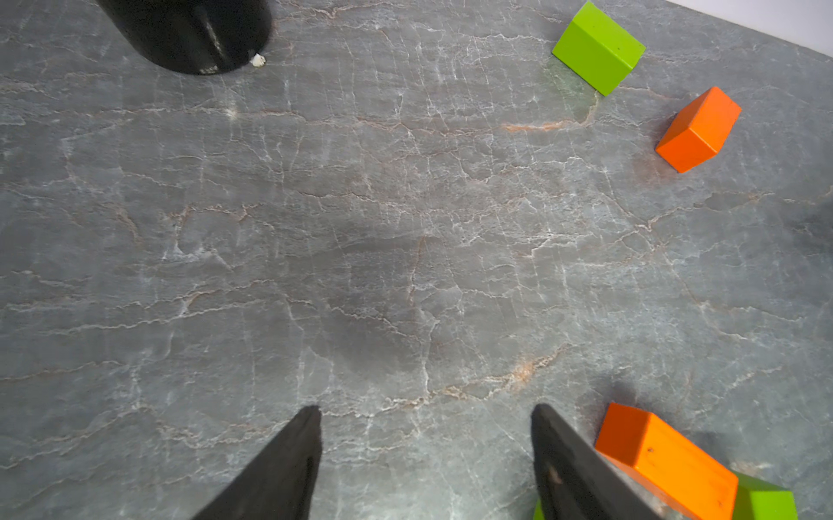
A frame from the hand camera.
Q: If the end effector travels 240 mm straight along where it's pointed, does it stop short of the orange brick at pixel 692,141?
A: No.
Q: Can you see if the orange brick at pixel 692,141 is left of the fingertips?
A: No.
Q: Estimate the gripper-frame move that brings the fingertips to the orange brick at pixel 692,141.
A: 212 mm to the right, 60 mm up, 178 mm forward.
